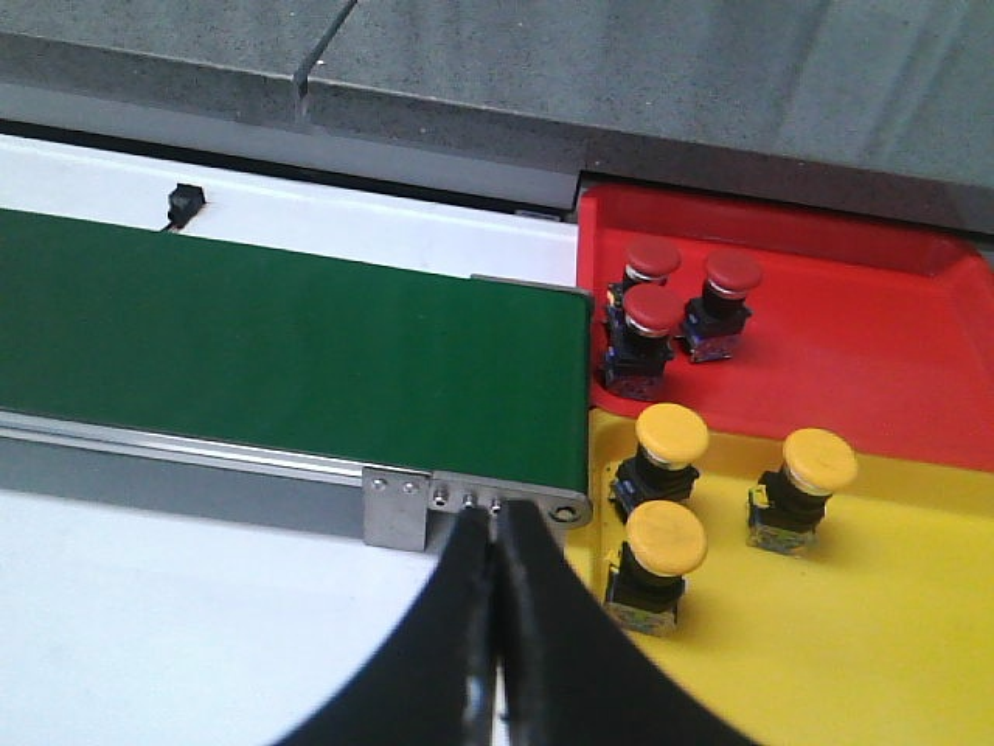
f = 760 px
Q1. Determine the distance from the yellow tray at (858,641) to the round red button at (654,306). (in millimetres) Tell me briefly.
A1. They're about 209 mm apart.

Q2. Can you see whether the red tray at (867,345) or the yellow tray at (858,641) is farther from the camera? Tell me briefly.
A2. The red tray, I'd say.

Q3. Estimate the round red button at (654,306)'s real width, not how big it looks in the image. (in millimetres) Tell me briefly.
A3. I'd estimate 36 mm.

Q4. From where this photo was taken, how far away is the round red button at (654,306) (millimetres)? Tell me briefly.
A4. 460 mm or so.

